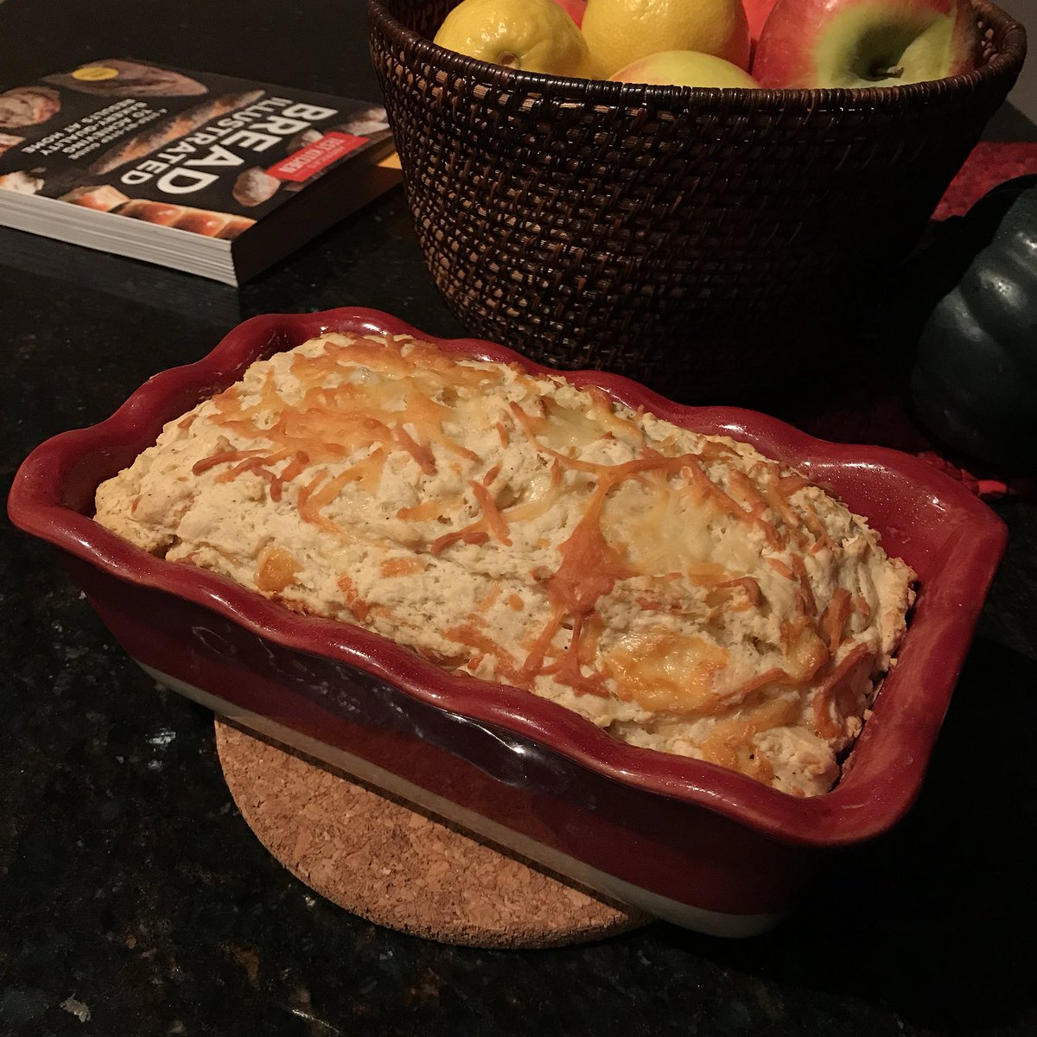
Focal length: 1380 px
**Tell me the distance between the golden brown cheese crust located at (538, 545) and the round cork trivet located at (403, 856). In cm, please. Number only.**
10.1

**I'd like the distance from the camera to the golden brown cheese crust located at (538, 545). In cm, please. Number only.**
38.9

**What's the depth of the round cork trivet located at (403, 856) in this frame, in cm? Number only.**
40.5

